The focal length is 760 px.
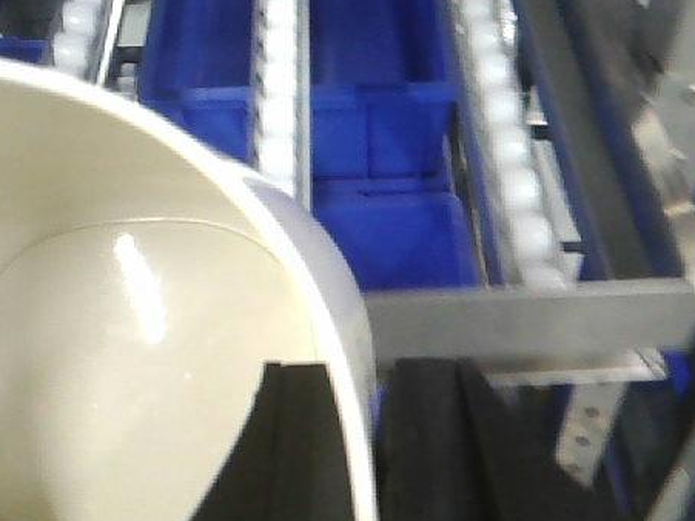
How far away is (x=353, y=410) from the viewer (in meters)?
0.096

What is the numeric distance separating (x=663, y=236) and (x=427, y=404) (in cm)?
35.9

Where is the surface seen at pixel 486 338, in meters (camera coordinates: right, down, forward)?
(0.076, 0.042, 0.419)

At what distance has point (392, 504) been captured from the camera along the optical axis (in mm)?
88

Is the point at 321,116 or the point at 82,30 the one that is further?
the point at 321,116

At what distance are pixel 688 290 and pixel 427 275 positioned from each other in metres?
0.565

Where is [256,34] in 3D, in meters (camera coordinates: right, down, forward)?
(-0.066, -0.163, 0.544)

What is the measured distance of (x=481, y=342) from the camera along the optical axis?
428 mm

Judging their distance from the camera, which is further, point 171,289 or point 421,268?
point 421,268

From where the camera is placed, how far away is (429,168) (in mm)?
903

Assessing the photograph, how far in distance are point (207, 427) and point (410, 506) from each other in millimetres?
101

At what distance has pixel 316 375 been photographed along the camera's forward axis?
0.350 feet

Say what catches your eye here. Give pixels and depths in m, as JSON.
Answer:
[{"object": "roller lanes", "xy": [278, 31], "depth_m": 0.537}, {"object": "white bin", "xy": [76, 373], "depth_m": 0.179}]

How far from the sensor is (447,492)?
0.289 feet

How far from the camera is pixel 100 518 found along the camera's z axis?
18.0 cm

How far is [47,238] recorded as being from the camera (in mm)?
175

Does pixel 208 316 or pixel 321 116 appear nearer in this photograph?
pixel 208 316

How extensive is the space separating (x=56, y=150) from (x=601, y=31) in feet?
1.435
